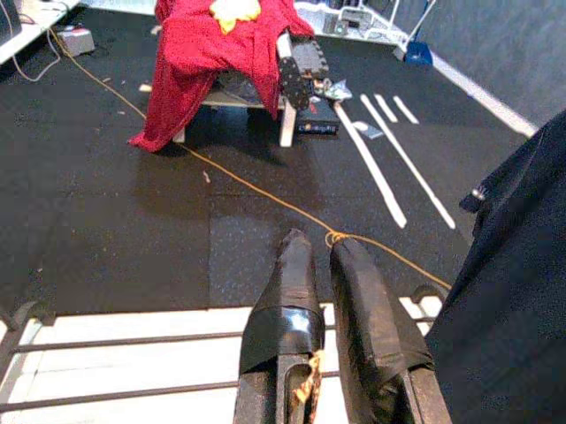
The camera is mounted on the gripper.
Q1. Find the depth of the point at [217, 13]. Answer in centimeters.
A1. Depth: 118.1 centimeters.

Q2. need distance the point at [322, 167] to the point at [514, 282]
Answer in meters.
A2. 0.997 meters or so.

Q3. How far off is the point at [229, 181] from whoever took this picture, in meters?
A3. Somewhere near 1.291 meters.

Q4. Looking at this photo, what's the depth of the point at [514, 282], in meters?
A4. I'd estimate 0.487 meters.

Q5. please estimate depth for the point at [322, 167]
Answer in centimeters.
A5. Looks like 143.4 centimeters.

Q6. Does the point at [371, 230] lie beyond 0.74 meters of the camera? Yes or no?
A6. Yes

